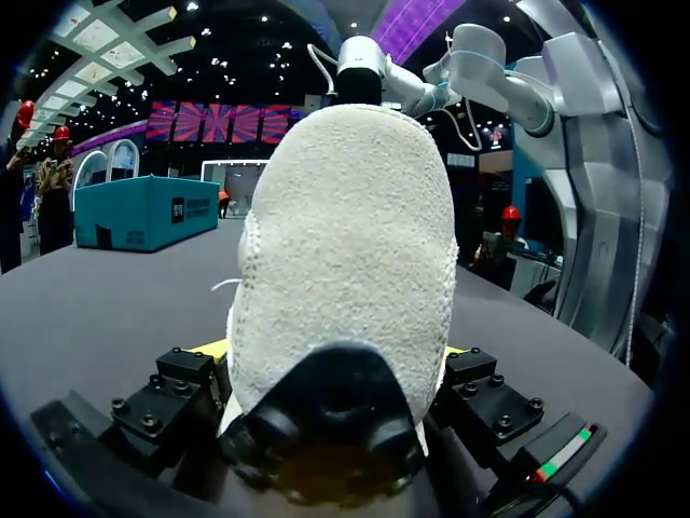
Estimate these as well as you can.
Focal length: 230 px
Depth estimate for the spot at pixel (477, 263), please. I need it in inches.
Roughly 65.4 inches.
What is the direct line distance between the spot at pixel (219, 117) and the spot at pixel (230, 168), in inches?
Around 56.5 inches.
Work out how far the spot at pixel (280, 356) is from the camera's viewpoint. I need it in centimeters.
It's 5.1 centimeters away.
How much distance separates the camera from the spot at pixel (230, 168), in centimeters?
Looks like 472.4 centimeters.
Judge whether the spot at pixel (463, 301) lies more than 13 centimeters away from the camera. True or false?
True.
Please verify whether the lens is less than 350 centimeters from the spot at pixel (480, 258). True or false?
True.
